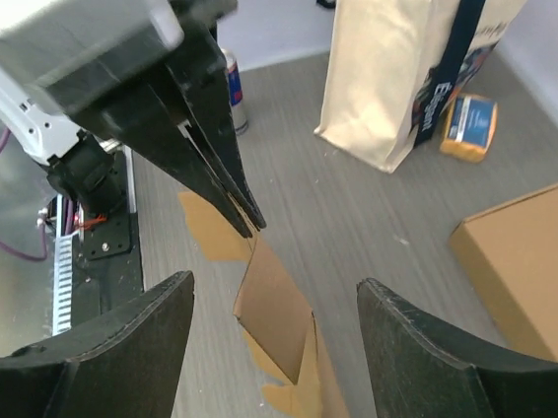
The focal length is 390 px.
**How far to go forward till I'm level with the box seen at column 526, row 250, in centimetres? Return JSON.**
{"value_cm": 20.5}

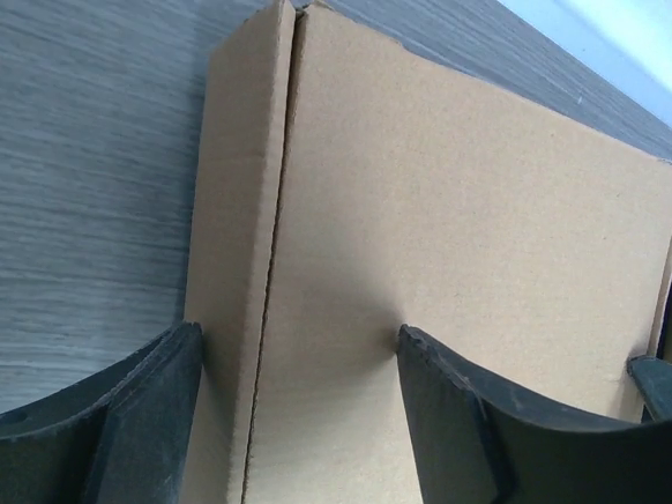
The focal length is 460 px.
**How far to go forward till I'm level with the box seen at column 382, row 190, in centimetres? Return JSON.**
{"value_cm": 3.2}

